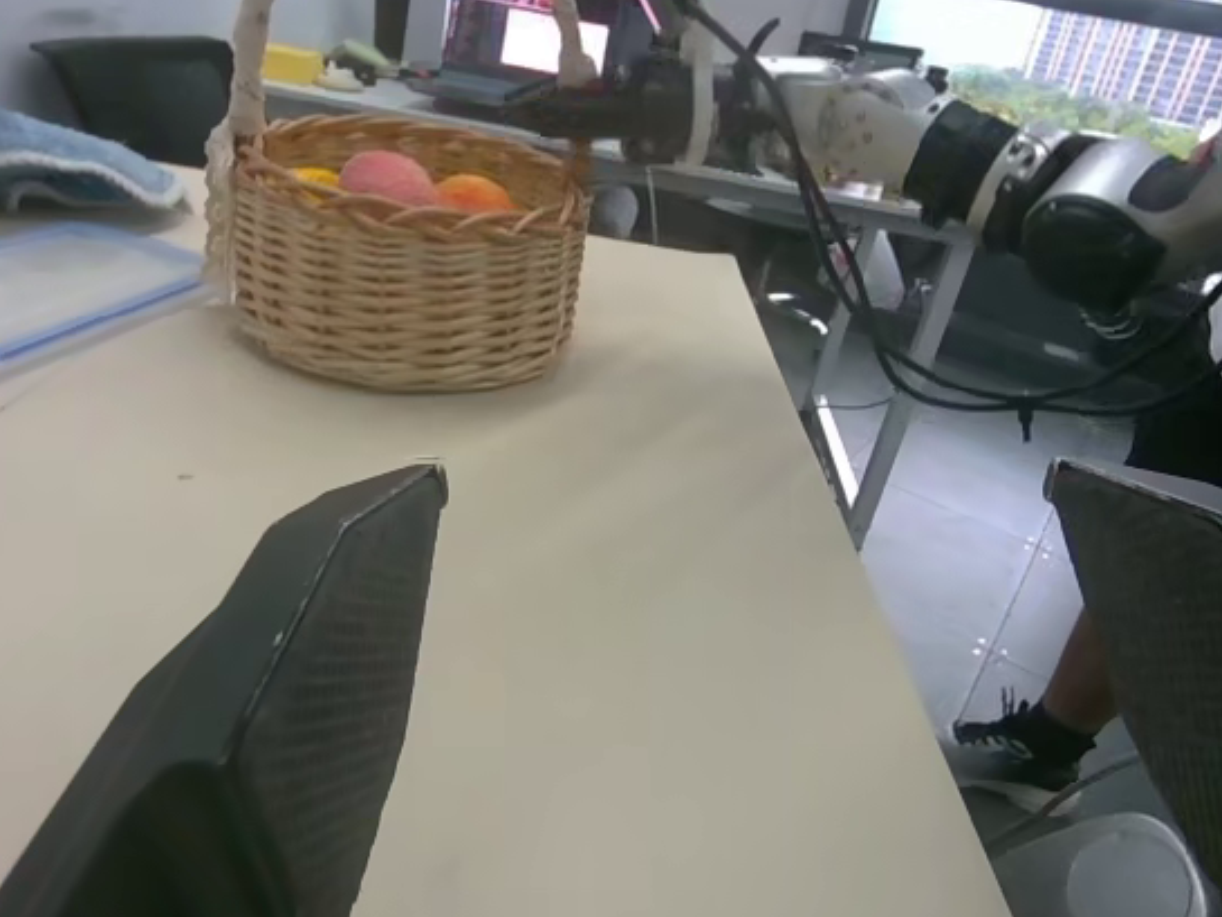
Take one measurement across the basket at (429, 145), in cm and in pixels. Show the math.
True span ≈ 19.1 cm
Endpoints: (227, 119), (587, 167)
Span in pixels = √((587 - 227)² + (167 - 119)²) = 363 px
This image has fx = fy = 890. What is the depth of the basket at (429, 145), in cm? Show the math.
Depth = focal length · true span / span in pixels = 890 · 19.1 / 363 = 46.8 cm
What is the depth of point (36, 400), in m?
0.409
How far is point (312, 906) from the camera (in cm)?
6.5
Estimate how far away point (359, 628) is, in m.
0.074
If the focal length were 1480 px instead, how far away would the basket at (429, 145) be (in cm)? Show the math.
Depth = focal length · true span / span in pixels = 1480 · 19.1 / 363 = 77.9 cm
